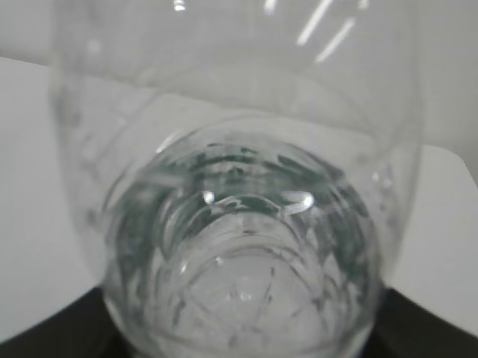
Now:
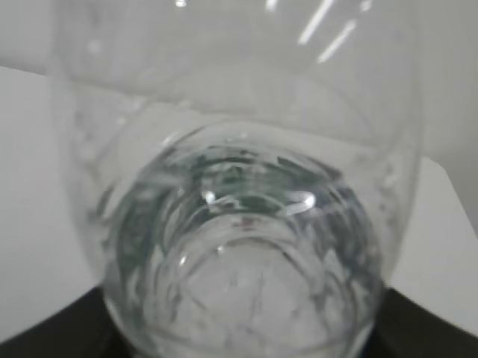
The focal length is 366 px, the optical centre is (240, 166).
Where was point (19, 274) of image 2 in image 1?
[11, 273]
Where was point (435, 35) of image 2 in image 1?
[452, 16]
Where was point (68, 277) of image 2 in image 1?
[63, 276]
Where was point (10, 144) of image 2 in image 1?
[4, 136]
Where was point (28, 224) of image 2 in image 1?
[22, 219]
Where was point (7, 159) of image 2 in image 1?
[1, 152]
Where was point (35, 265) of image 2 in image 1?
[28, 263]
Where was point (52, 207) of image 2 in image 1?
[48, 202]
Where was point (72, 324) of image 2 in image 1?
on the gripper
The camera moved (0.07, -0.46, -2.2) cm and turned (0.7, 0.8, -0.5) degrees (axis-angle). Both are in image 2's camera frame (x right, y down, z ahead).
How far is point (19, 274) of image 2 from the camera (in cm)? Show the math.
Same point in image 1: (11, 273)
Lens distortion: small
Without the rotation = (11, 273) rotated by (-0.7, -0.8, 0.5) degrees = (2, 277)
Disparity in x = 2 - 19 = -17 px
Pixels from centre = 2 - 240 = -238 px
Depth = (focal length * move right - pixels from centre * move ahead) / disparity = (366 * 0.07 - (-238) * (-2.2)) / (-17) = (25.62 - 523.6) / (-17) = -497.98 / (-17) = 29.3 cm
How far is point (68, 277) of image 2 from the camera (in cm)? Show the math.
Same point in image 1: (63, 276)
Lens distortion: small
Without the rotation = (63, 276) rotated by (-0.7, -0.8, 0.5) degrees = (55, 280)
Disparity in x = 55 - 68 = -13 px
Pixels from centre = 55 - 240 = -185 px
Depth = (focal length * move right - pixels from centre * move ahead) / disparity = (366 * 0.07 - (-185) * (-2.2)) / (-13) = (25.62 - 407) / (-13) = -381.38 / (-13) = 29.3 cm
